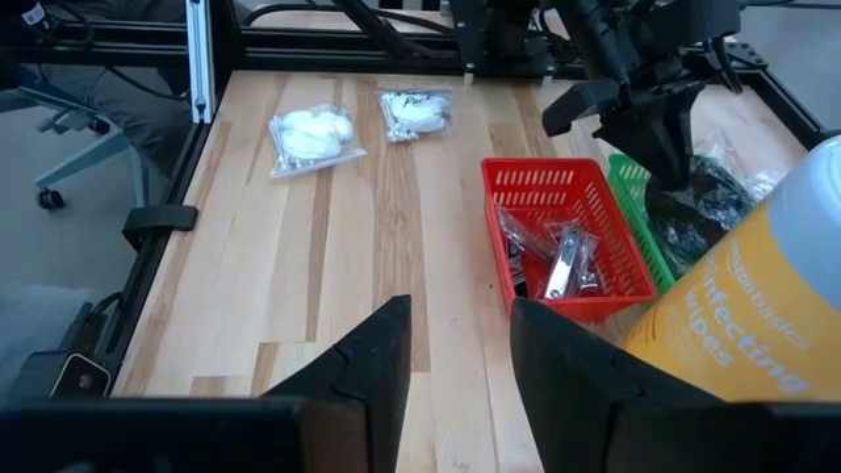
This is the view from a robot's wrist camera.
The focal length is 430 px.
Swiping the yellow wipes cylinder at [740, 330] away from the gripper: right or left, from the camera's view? right
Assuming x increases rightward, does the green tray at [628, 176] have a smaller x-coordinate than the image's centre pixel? no
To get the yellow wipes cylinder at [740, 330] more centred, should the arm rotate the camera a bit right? yes
